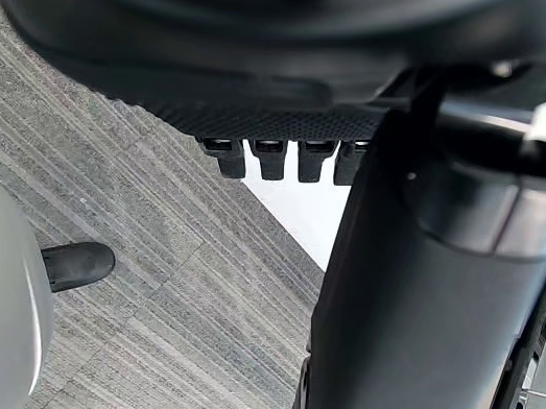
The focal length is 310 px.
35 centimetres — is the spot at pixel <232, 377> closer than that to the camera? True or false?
False
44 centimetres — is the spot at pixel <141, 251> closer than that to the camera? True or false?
False
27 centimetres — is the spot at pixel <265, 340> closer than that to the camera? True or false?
False
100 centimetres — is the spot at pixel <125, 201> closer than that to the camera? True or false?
True
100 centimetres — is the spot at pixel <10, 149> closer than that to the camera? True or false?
True
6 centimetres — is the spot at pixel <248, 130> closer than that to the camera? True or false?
False
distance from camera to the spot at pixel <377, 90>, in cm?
It's roughly 5 centimetres from the lens.
